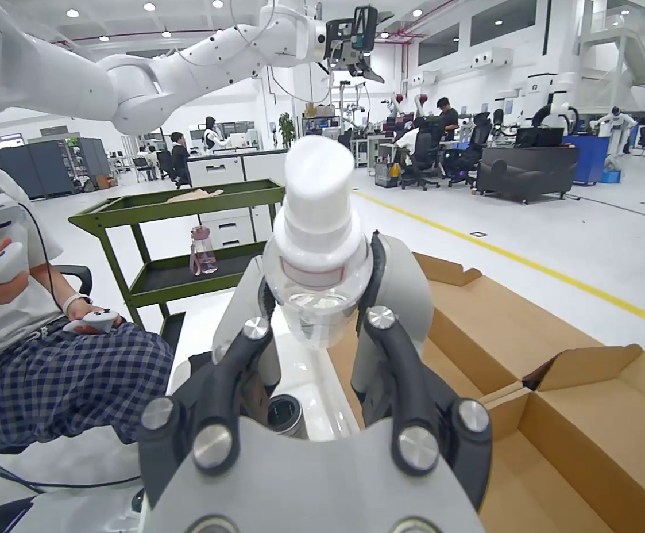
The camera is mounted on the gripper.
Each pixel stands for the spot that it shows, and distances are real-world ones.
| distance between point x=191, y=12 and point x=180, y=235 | 5.1 m |
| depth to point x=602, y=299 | 1.5 m |
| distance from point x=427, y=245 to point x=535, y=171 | 2.2 m |
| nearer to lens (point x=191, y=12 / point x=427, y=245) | Point x=427, y=245 |
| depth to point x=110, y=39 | 5.4 m |
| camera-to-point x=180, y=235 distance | 3.1 m |
